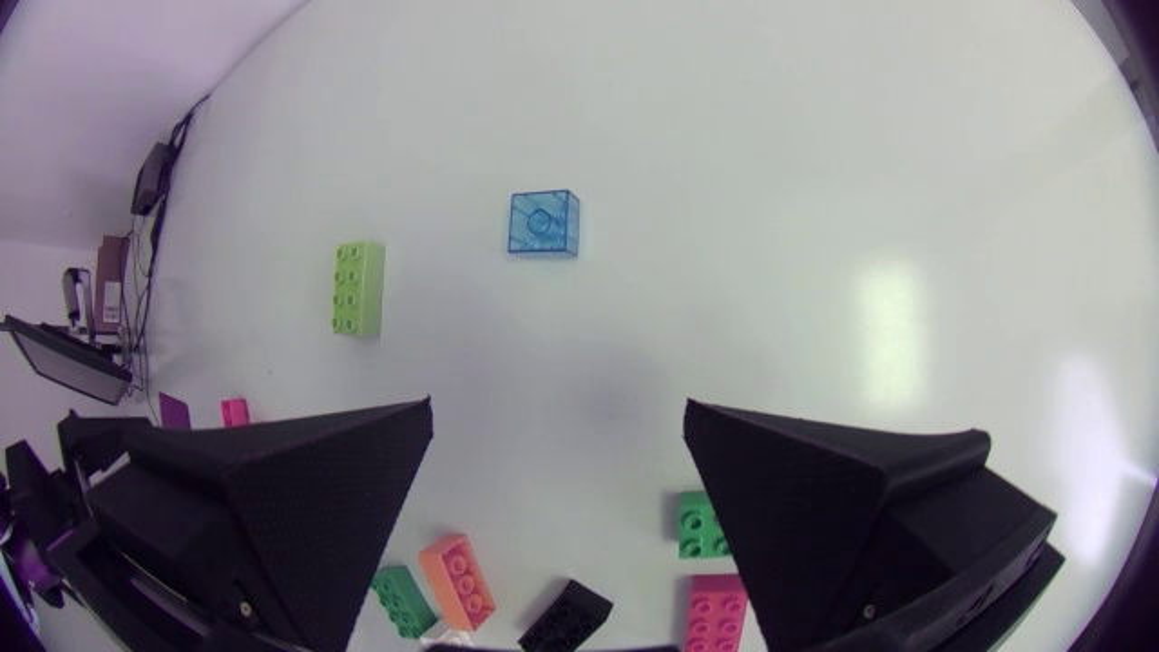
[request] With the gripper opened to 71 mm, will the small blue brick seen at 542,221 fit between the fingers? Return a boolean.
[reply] true
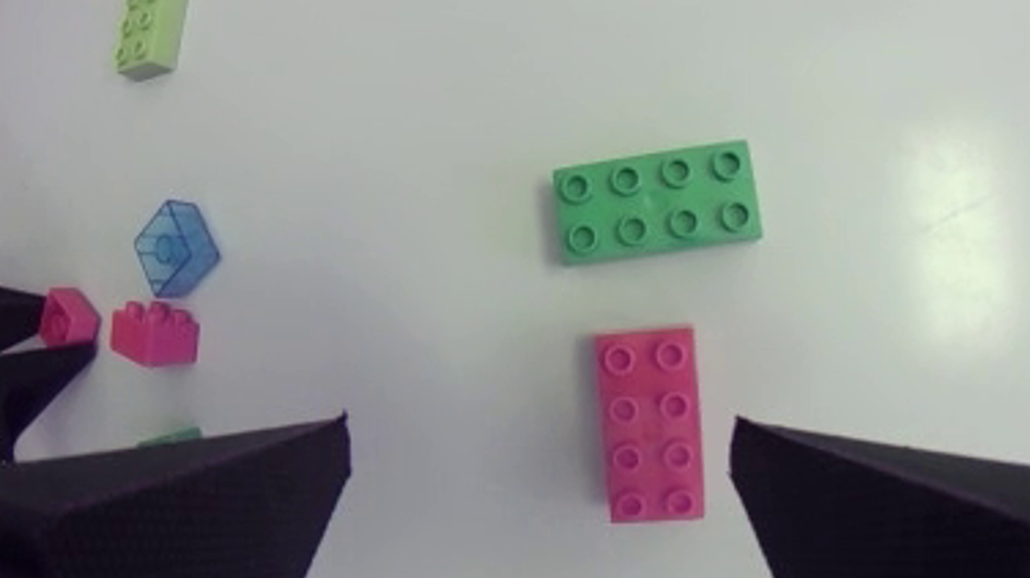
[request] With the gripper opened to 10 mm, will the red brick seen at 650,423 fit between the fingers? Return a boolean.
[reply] false
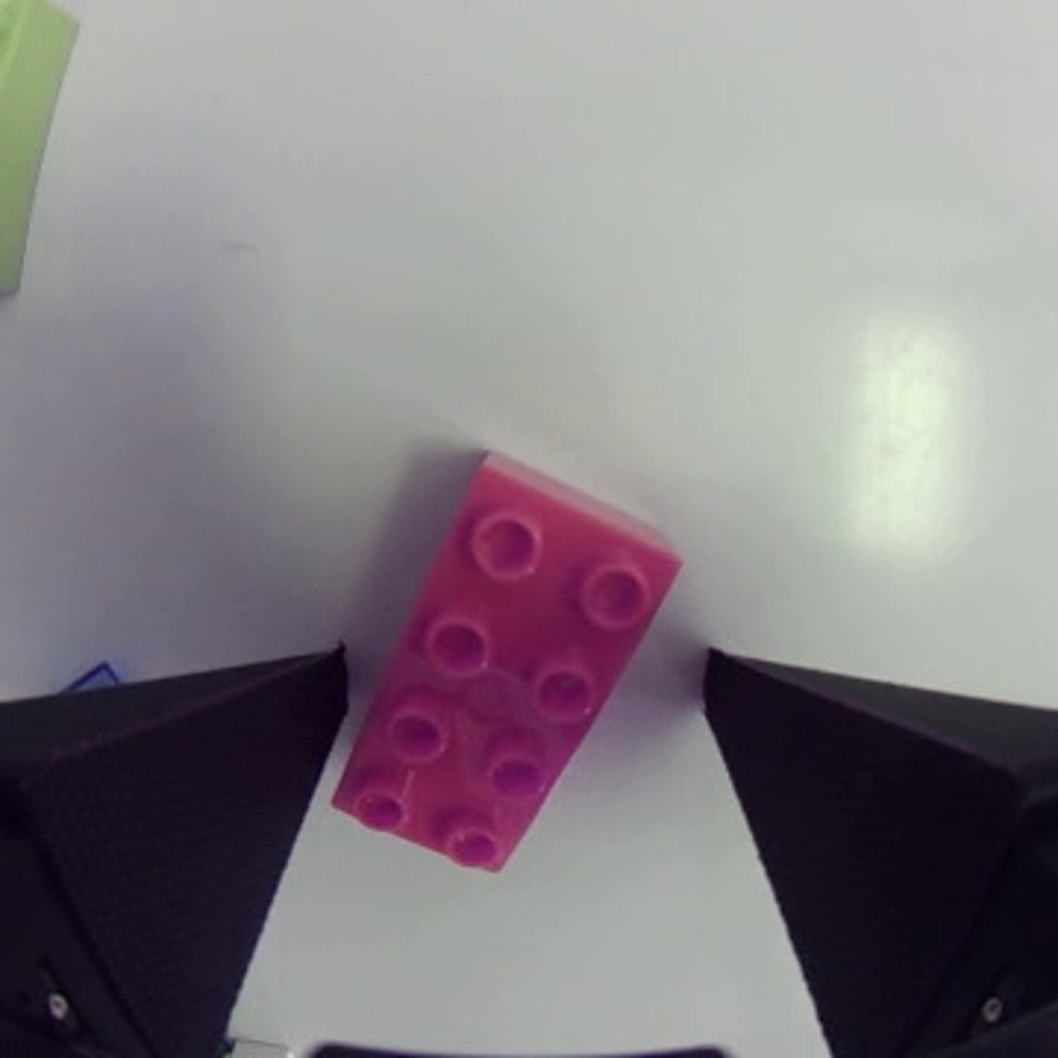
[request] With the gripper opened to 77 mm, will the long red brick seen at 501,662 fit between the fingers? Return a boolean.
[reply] true
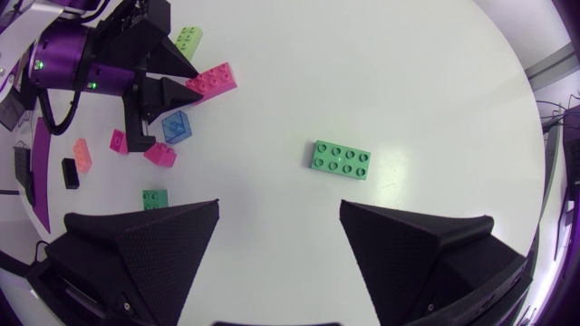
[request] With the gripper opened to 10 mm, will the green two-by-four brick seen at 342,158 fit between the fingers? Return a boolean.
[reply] false
